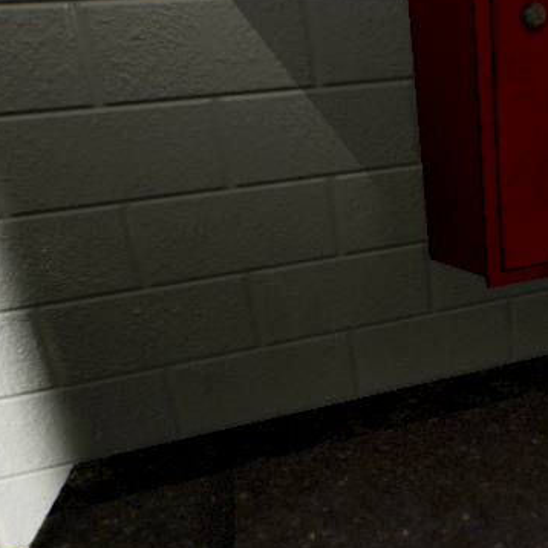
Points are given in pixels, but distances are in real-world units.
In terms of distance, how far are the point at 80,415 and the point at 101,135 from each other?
550 mm

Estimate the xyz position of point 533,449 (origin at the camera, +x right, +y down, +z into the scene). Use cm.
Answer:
(45, 31, 77)

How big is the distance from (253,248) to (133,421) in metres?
0.44

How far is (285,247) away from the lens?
3.42 feet

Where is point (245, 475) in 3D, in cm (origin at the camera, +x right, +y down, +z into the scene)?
(-5, 37, 89)

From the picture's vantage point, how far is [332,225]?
3.42ft

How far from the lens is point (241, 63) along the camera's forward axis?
98cm

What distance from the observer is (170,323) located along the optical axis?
3.44 ft

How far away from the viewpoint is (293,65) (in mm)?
990

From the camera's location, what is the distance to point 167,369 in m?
1.06

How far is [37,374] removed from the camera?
1041 mm

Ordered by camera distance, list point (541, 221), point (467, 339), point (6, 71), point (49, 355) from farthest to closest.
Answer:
point (467, 339)
point (49, 355)
point (6, 71)
point (541, 221)

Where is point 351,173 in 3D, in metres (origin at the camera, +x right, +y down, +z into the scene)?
(0.17, -0.20, 1.03)

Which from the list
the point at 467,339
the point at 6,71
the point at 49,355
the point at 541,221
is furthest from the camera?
the point at 467,339

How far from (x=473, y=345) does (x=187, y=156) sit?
0.76 metres

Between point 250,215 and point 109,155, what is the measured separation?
270 mm

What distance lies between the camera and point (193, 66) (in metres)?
0.98

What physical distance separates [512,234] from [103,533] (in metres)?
0.83

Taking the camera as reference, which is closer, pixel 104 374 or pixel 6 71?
pixel 6 71

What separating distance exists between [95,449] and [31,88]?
693 mm

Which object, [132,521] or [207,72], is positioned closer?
[132,521]

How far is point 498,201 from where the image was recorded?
774mm

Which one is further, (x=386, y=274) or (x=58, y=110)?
(x=386, y=274)
